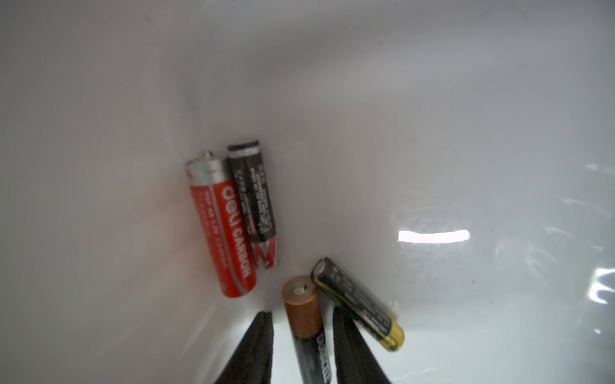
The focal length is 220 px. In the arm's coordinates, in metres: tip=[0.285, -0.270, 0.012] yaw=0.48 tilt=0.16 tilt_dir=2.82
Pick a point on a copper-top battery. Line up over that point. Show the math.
Copper-top battery: pixel (303, 309)
Spot straight below the gripper: (304, 322)
Gap right in the picture ≈ 0.001 m
Gap up in the picture ≈ 0.019 m
Picture right, in the arm's axes = (cos(yaw), sin(yaw)) = (cos(0.48), sin(0.48)) = (0.887, 0.462)
Picture up, in the arm's axes = (-sin(yaw), cos(yaw)) = (-0.462, 0.887)
Move = gap right × picture right + gap up × picture up = 0.001 × (0.887, 0.462) + 0.019 × (-0.462, 0.887) = (-0.008, 0.017) m
New position = tip + move = (0.285, -0.270) + (-0.008, 0.017) = (0.277, -0.253) m
Length of the move = √((-0.008)² + 0.017²) = 0.019 m
Lined up before moving (within 0.02 m)? 0.019 < 0.02, so yes
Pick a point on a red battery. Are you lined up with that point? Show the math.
Red battery: pixel (221, 226)
Spot straight below the gripper: (304, 322)
Gap right in the picture ≈ -0.026 m
Gap up in the picture ≈ 0.048 m
Picture right, in the arm's axes = (cos(yaw), sin(yaw)) = (cos(0.48), sin(0.48)) = (0.887, 0.462)
Picture up, in the arm's axes = (-sin(yaw), cos(yaw)) = (-0.462, 0.887)
Move = gap right × picture right + gap up × picture up = -0.026 × (0.887, 0.462) + 0.048 × (-0.462, 0.887) = (-0.045, 0.031) m
New position = tip + move = (0.285, -0.270) + (-0.045, 0.031) = (0.240, -0.239) m
Length of the move = √((-0.045)² + 0.031²) = 0.055 m
Lined up (within 0.02 m)? 0.055 ≥ 0.02, so no
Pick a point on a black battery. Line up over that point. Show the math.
Black battery: pixel (255, 199)
Spot straight below the gripper: (304, 322)
Gap right in the picture ≈ -0.015 m
Gap up in the picture ≈ 0.056 m
Picture right, in the arm's axes = (cos(yaw), sin(yaw)) = (cos(0.48), sin(0.48)) = (0.887, 0.462)
Picture up, in the arm's axes = (-sin(yaw), cos(yaw)) = (-0.462, 0.887)
Move = gap right × picture right + gap up × picture up = -0.015 × (0.887, 0.462) + 0.056 × (-0.462, 0.887) = (-0.039, 0.043) m
New position = tip + move = (0.285, -0.270) + (-0.039, 0.043) = (0.246, -0.227) m
Length of the move = √((-0.039)² + 0.043²) = 0.058 m
Lined up before moving (within 0.02 m)? 0.058 ≥ 0.02, so no
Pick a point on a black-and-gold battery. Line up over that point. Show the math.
Black-and-gold battery: pixel (359, 306)
Spot straight below the gripper: (304, 322)
Gap right in the picture ≈ 0.022 m
Gap up in the picture ≈ 0.018 m
Picture right, in the arm's axes = (cos(yaw), sin(yaw)) = (cos(0.48), sin(0.48)) = (0.887, 0.462)
Picture up, in the arm's axes = (-sin(yaw), cos(yaw)) = (-0.462, 0.887)
Move = gap right × picture right + gap up × picture up = 0.022 × (0.887, 0.462) + 0.018 × (-0.462, 0.887) = (0.011, 0.026) m
New position = tip + move = (0.285, -0.270) + (0.011, 0.026) = (0.296, -0.244) m
Length of the move = √(0.011² + 0.026²) = 0.028 m
Lined up before moving (within 0.02 m)? 0.028 ≥ 0.02, so no
